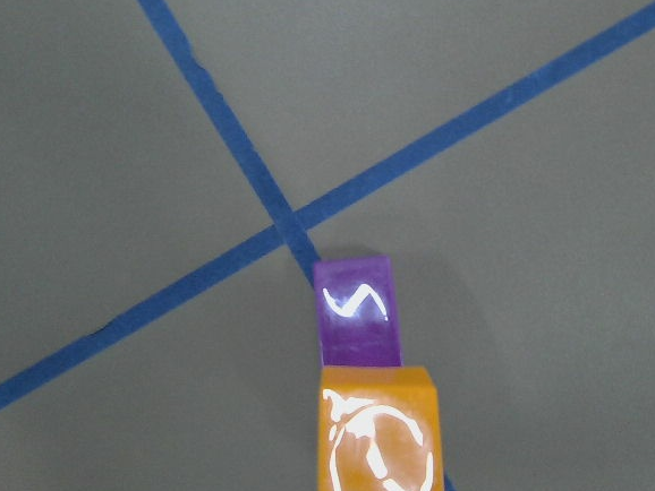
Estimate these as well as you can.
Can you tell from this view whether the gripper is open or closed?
No, the view doesn't clearly show whether the gripper is open or closed.
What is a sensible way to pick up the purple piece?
Hold it gently but firmly by its sides, since its surface could be slippery.
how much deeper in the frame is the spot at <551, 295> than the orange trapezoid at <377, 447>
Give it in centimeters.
9.2 cm
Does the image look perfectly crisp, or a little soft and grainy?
It looks a little soft and grainy.
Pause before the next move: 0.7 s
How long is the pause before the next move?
The pause lasts 0.7 s.
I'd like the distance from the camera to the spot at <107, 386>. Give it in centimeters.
23.6 cm
